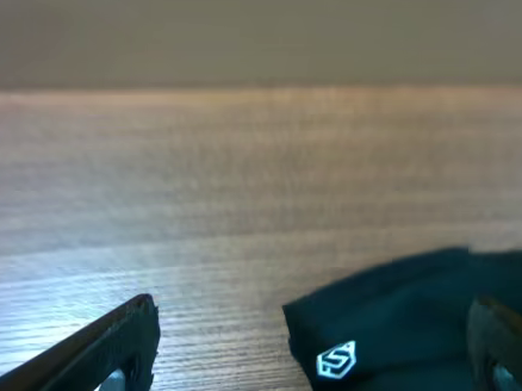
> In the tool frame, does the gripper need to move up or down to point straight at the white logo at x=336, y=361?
down
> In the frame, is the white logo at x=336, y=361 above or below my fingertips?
below
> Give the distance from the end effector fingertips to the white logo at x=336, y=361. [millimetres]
90
